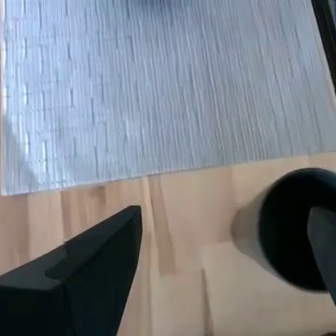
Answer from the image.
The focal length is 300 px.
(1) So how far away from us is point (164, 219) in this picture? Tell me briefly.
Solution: Estimated at 31.4 cm.
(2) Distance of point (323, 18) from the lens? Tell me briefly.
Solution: Its depth is about 35.9 cm.
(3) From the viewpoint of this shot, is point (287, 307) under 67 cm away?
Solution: Yes.
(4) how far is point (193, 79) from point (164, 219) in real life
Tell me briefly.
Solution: Somewhere around 16.1 cm.
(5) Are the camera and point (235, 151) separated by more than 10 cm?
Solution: Yes.
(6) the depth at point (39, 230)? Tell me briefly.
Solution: Close to 31.3 cm.
